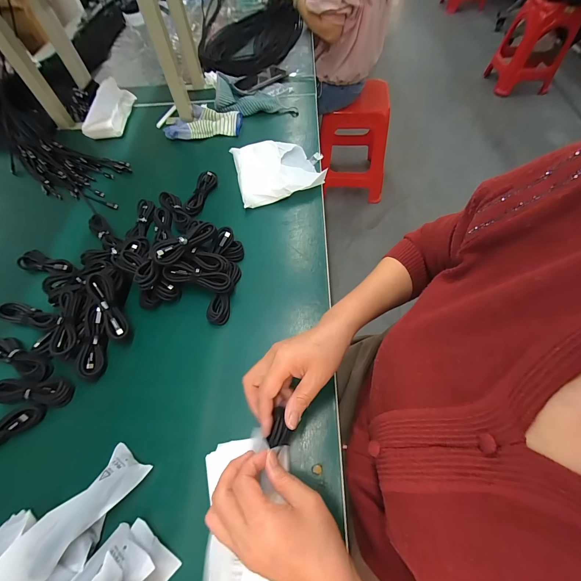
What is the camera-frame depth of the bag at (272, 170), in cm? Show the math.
Edge pixels: (237, 179), (321, 157)
Actual span across the view ≈ 18.3 cm
Apparent span = √((321 - 237)² + (179 - 157)²) = 87 px
Focal length ≈ 280 px
Depth = focal length · actual span / apparent span = 280 · 18.3 / 87 = 58.9 cm
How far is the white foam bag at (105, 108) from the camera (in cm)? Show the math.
Edge pixels: (114, 79), (88, 137)
Actual span across the view ≈ 16.4 cm
Apparent span = √((114 - 88)² + (137 - 79)²) = 64 px
Depth = focal length · actual span / apparent span = 280 · 16.4 / 64 = 71.8 cm
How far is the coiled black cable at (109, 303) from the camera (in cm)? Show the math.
Edge pixels: (93, 273), (121, 341)
Actual span across the view ≈ 10.9 cm
Apparent span = √((121 - 93)² + (341 - 273)²) = 74 px
Depth = focal length · actual span / apparent span = 280 · 10.9 / 74 = 41.2 cm
